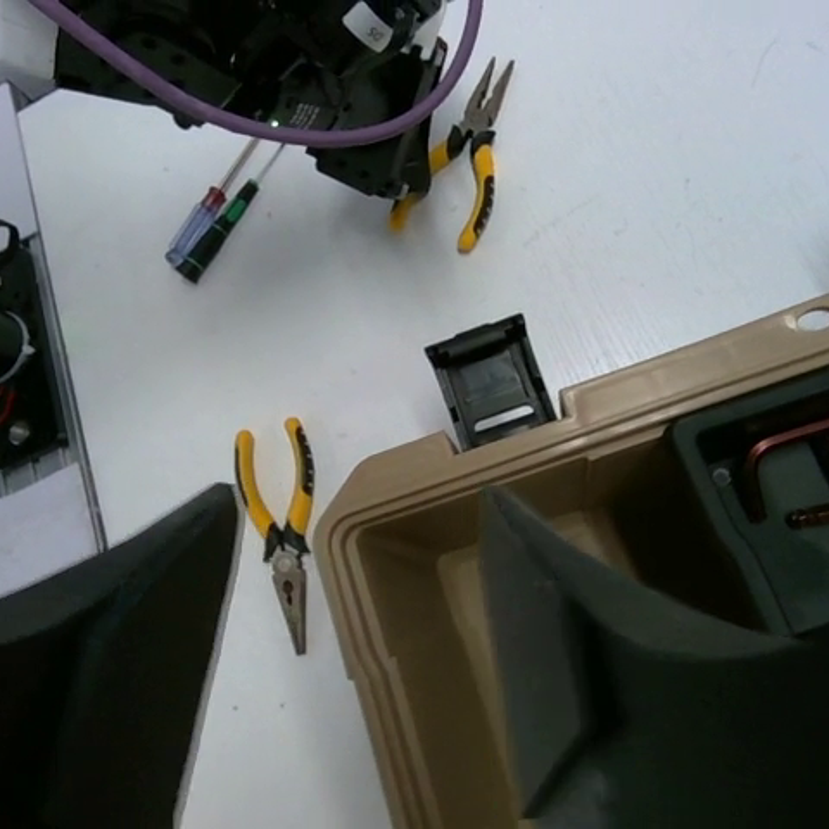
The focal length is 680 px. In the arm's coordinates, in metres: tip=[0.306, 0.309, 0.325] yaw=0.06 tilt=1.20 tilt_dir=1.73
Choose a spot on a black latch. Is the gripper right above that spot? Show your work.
Black latch: at (487, 375)
Spot straight below the gripper: (499, 586)
Error right in the picture ≈ 0.013 m
Error up in the picture ≈ 0.091 m
Picture right, in the arm's axes = (cos(yaw), sin(yaw)) = (cos(0.06), sin(0.06)) = (0.998, 0.060)
Picture up, in the arm's axes = (-sin(yaw), cos(yaw)) = (-0.060, 0.998)
Move = error right × picture right + error up × picture up = 0.013 × (0.998, 0.060) + 0.091 × (-0.060, 0.998) = (0.008, 0.092) m
New position = tip + move = (0.306, 0.309) + (0.008, 0.092) = (0.314, 0.401) m
Length of the move = √(0.008² + 0.092²) = 0.092 m
Lined up (within 0.02 m)? 0.092 ≥ 0.02, so no
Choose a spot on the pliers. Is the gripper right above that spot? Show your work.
Pliers: at (474, 130)
Spot straight below the gripper: (499, 586)
Error right in the picture ≈ -0.003 m
Error up in the picture ≈ 0.336 m
Picture right, in the arm's axes = (cos(yaw), sin(yaw)) = (cos(0.06), sin(0.06)) = (0.998, 0.060)
Picture up, in the arm's axes = (-sin(yaw), cos(yaw)) = (-0.060, 0.998)
Move = error right × picture right + error up × picture up = -0.003 × (0.998, 0.060) + 0.336 × (-0.060, 0.998) = (-0.023, 0.335) m
New position = tip + move = (0.306, 0.309) + (-0.023, 0.335) = (0.283, 0.644) m
Length of the move = √((-0.023)² + 0.335²) = 0.336 m
Lined up (within 0.02 m)? 0.336 ≥ 0.02, so no
